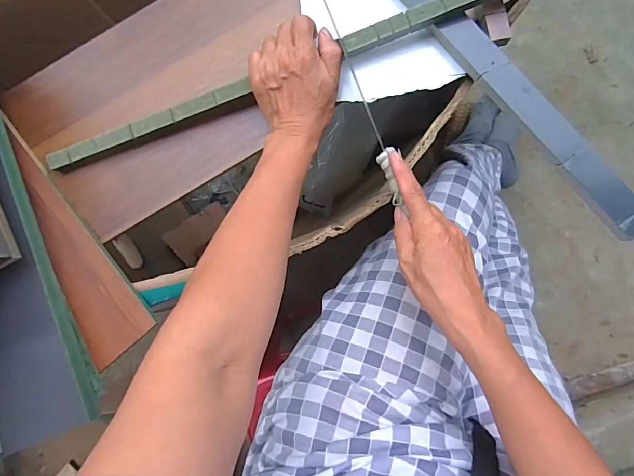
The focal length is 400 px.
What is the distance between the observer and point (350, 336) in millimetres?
408

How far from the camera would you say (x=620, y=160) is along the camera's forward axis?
0.94 m

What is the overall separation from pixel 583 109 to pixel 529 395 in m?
0.95

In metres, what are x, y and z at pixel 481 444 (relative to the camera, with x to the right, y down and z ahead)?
(0.142, 0.175, 0.355)

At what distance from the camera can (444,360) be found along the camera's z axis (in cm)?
39.7

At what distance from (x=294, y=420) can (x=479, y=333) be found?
18.6 centimetres

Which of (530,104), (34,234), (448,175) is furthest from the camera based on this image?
(448,175)

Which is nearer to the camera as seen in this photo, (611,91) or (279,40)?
(279,40)

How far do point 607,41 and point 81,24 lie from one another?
1.17 m

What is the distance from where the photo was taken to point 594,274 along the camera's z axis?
3.023 ft

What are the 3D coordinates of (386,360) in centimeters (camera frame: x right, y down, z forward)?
(6.7, 11.5, 39.0)

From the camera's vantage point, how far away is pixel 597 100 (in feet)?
3.12

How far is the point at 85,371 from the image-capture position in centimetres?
40.5

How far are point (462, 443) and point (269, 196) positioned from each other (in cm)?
28.1

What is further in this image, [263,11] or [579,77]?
[579,77]

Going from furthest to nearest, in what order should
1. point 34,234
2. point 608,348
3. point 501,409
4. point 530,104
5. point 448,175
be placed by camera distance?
1. point 608,348
2. point 448,175
3. point 34,234
4. point 530,104
5. point 501,409

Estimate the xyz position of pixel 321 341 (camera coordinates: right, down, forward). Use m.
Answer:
(0.005, 0.104, 0.421)

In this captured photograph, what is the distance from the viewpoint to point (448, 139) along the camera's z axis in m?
0.95

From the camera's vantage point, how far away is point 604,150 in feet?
3.13

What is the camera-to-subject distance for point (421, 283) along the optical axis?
328mm

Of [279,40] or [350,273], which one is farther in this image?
[350,273]

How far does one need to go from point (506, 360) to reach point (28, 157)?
511 mm

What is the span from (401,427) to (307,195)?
17.97 inches
